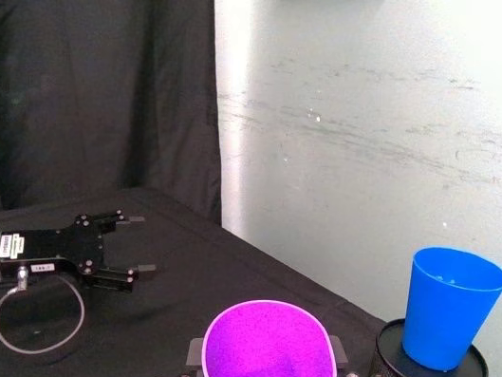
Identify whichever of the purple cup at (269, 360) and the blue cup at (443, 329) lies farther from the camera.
The blue cup lies farther out.

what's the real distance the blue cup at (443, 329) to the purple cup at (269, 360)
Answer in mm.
It's about 167 mm.

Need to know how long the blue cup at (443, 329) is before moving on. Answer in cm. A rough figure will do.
About 9 cm, I think.

